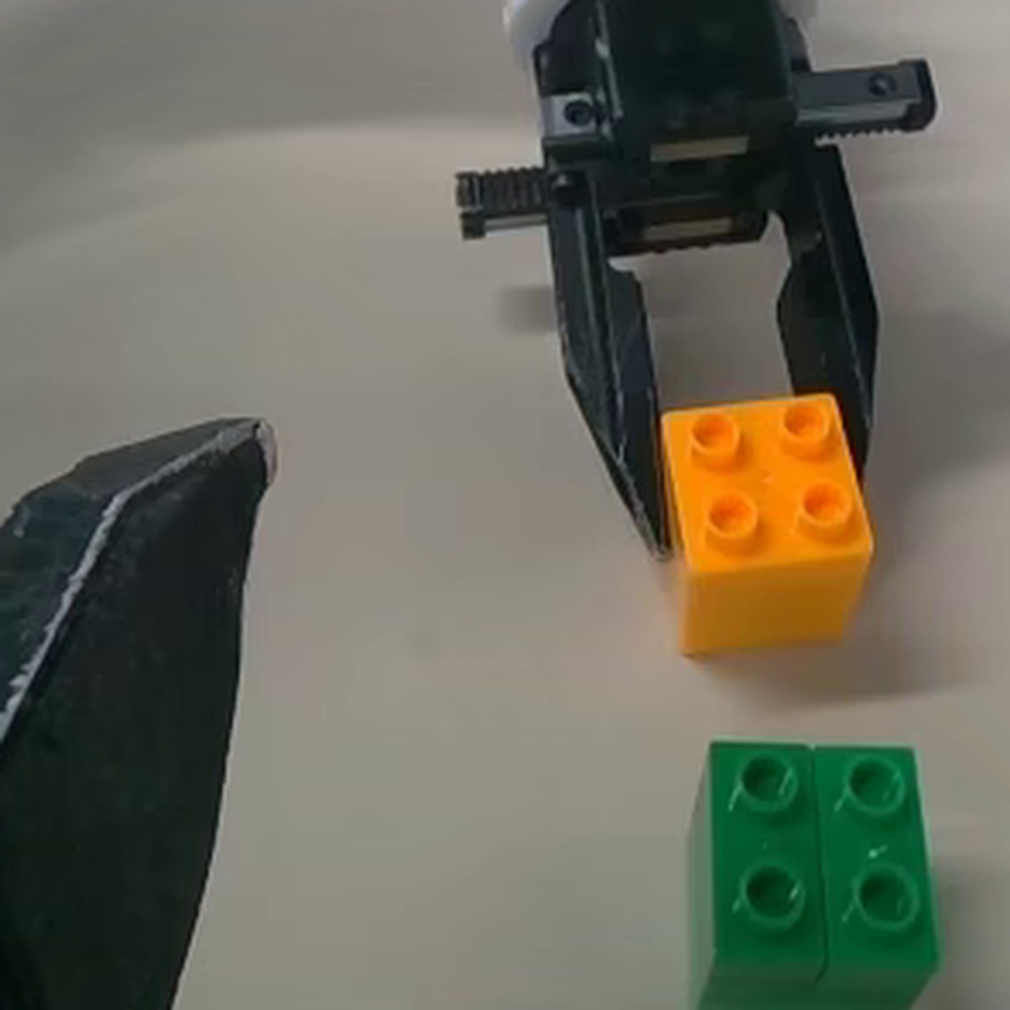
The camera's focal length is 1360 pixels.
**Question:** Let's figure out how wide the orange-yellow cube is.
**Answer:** roughly 1.2 inches

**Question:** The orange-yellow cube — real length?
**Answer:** roughly 1.7 inches

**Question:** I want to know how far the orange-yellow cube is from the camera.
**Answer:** roughly 8.8 inches

